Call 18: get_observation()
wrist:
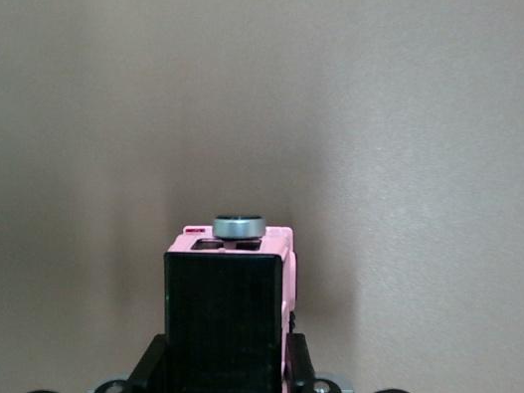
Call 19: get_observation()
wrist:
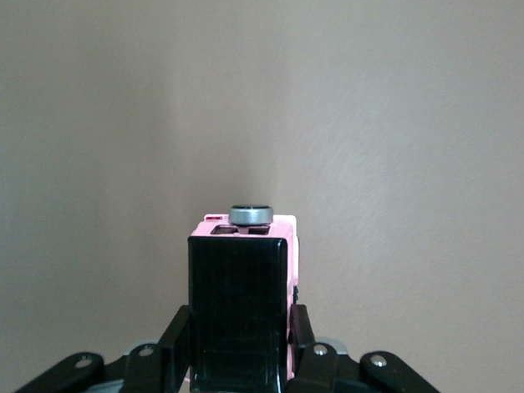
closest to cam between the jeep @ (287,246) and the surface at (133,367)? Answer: surface at (133,367)
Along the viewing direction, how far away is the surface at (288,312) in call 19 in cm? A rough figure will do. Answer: 15
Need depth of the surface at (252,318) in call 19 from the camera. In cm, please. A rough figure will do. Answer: 13
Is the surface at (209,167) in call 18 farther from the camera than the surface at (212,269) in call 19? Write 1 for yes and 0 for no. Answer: 1
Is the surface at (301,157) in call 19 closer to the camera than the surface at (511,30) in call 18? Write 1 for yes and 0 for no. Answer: 0
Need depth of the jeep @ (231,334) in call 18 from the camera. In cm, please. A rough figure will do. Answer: 13
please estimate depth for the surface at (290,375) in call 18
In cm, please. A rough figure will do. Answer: 13
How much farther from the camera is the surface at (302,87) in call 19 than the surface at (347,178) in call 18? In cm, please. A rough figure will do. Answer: 4
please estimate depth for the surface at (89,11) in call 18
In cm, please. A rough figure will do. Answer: 20
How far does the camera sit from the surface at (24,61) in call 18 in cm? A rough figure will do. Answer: 20
